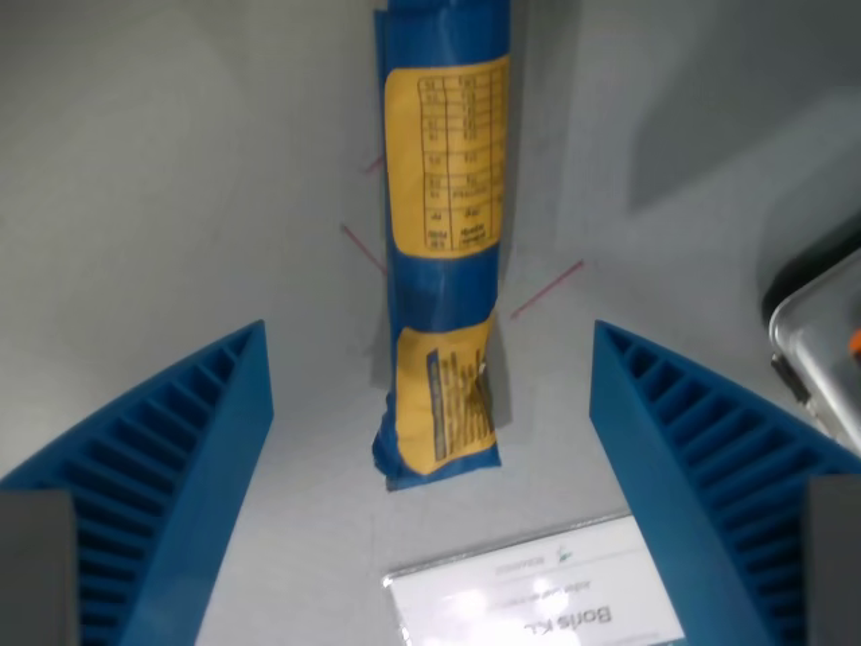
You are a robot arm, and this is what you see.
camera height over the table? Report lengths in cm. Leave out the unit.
24.0
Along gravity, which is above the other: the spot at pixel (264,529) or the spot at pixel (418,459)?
spot at pixel (418,459)
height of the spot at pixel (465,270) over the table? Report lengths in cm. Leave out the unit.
3.1
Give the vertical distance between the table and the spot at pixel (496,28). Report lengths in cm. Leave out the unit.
2.9
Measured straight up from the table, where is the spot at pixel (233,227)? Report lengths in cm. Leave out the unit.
0.0
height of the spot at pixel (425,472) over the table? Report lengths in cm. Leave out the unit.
2.8
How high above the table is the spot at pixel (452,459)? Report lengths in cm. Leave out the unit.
2.5
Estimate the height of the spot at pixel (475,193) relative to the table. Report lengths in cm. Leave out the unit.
3.2
